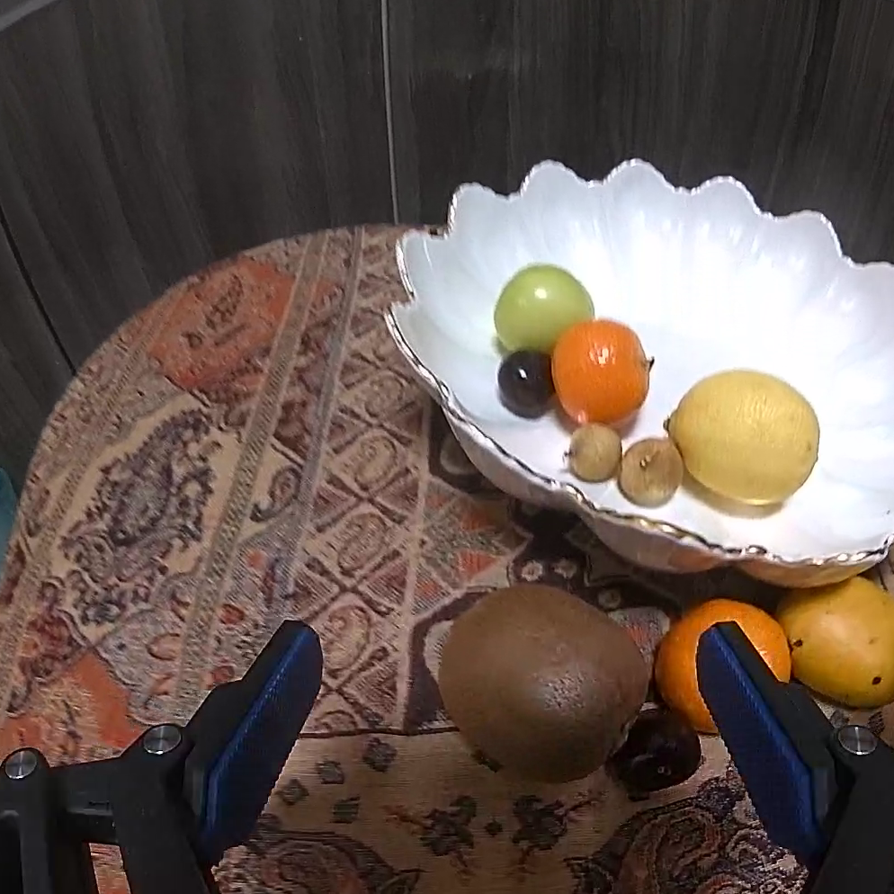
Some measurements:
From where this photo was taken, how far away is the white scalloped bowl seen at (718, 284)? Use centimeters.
Approximately 31.2 cm.
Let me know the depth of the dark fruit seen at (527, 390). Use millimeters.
Roughly 237 mm.
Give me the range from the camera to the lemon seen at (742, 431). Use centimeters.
Approximately 19.4 cm.
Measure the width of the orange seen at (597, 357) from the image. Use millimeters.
About 41 mm across.
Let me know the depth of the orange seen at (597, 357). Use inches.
Somewhere near 8.6 in.
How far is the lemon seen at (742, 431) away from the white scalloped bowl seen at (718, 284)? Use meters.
That's roughly 0.163 m.
